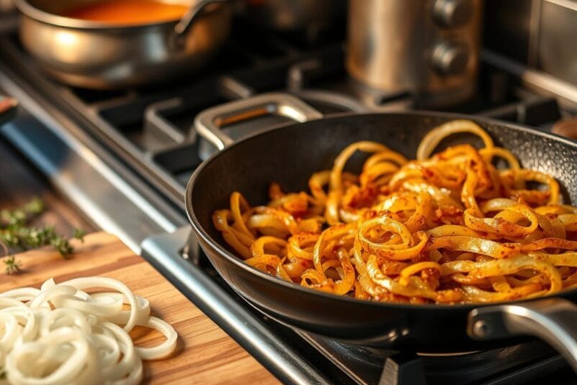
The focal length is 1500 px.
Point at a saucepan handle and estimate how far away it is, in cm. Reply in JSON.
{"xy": [250, 111], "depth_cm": 113.1}
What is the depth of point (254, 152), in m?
1.066
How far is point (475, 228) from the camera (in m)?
0.965
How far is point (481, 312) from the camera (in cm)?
84.6
